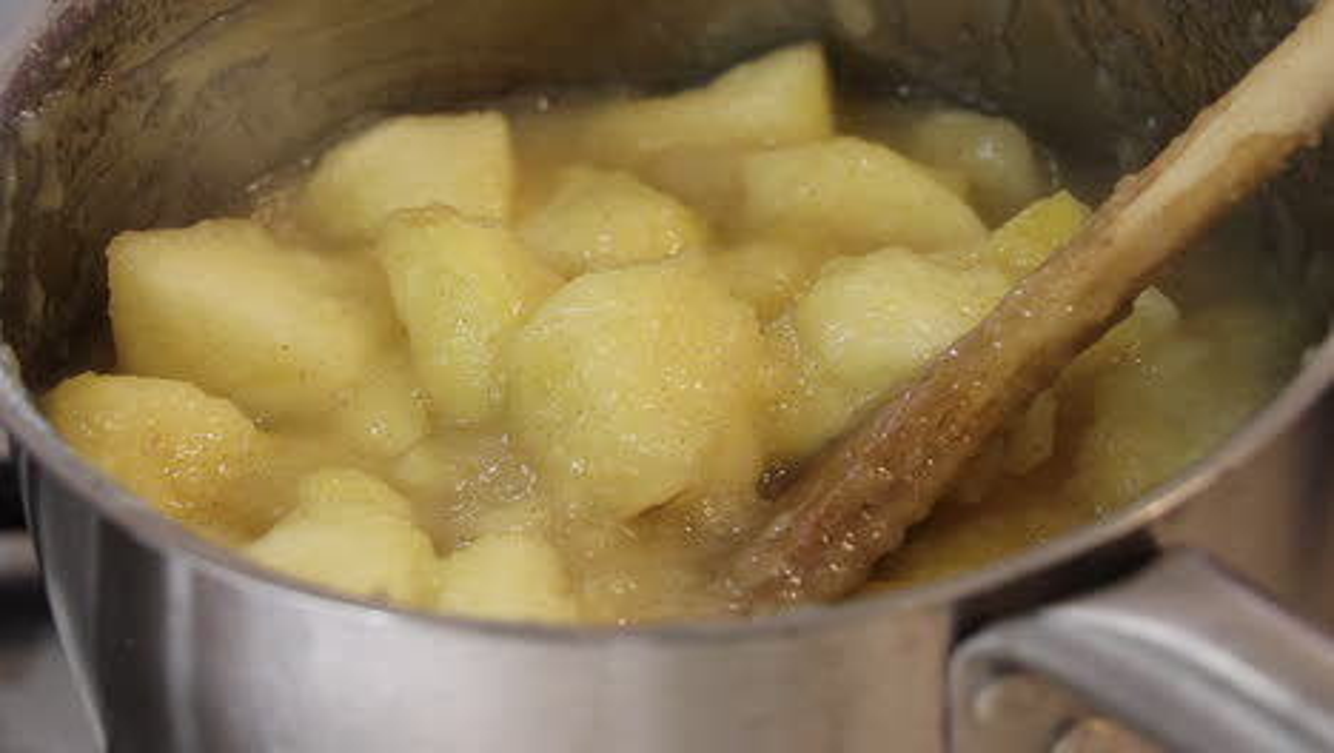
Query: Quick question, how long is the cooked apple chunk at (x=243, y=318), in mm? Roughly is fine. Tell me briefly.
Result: It's about 38 mm long.
